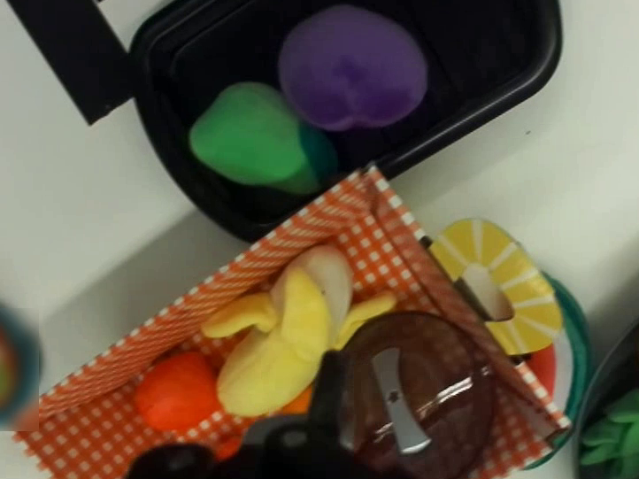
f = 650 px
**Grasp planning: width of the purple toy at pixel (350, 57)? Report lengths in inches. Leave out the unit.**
3.2

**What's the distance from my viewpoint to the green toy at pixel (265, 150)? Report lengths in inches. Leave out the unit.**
14.5

